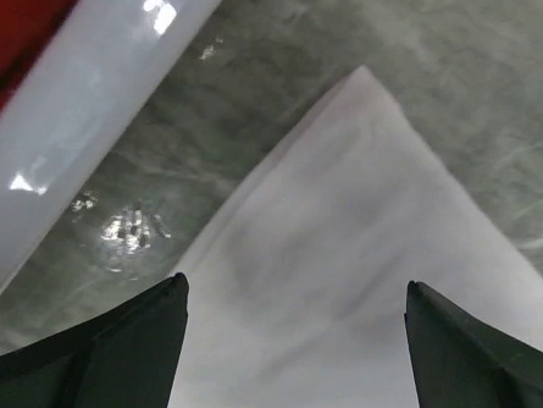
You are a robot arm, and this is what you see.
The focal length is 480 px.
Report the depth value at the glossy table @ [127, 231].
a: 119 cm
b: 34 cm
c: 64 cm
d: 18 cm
d
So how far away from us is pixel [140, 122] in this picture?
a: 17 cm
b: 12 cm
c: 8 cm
a
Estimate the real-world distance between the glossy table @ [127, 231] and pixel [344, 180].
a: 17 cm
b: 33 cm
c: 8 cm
c
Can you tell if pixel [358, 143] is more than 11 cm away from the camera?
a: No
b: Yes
b
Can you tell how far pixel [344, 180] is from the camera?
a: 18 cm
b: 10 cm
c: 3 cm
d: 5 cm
a
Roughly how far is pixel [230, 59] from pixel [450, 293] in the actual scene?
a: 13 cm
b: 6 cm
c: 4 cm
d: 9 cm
a
